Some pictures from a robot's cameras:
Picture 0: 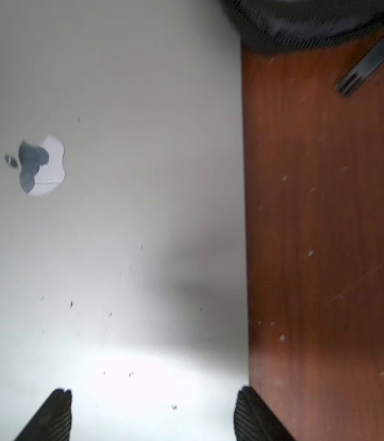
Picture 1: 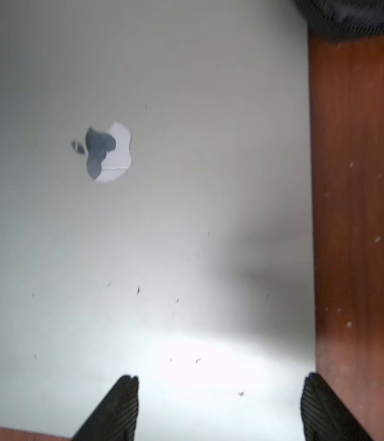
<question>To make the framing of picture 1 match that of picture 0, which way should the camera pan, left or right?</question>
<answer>Right.</answer>
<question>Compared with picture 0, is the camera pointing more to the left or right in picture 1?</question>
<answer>Left.</answer>
